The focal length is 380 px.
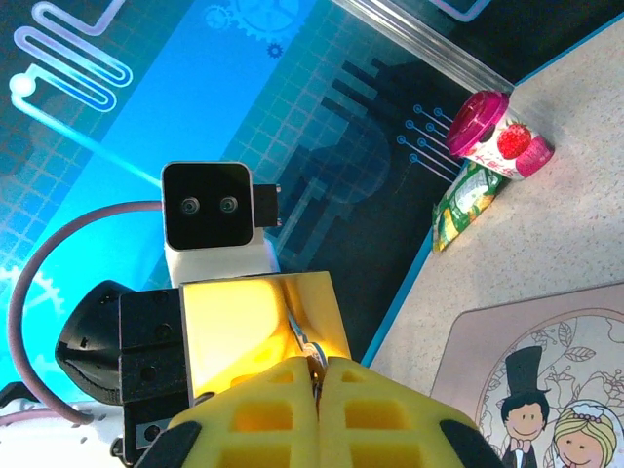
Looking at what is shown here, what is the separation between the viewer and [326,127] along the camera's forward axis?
0.732 m

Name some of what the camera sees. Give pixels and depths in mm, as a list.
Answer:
- key (310, 349): 96 mm

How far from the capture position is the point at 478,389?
25.4 centimetres

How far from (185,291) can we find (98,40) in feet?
2.486

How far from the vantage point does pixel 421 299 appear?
1.980ft

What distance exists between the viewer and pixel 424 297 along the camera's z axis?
59.5 cm

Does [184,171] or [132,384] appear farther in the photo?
[184,171]

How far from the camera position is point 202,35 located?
2.321 ft

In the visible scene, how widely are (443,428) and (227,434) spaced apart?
0.035 metres

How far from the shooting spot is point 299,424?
63 mm

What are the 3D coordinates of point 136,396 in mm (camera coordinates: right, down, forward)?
(-70, 63, 151)

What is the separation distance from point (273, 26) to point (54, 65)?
1.306 ft

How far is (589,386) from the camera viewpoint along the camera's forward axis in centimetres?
18.6

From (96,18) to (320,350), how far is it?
0.821m

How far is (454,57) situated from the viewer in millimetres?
747

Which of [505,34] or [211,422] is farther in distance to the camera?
[505,34]

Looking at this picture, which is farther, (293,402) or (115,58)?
(115,58)

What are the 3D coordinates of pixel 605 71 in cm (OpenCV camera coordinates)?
(36.4, -20.7, 47.1)
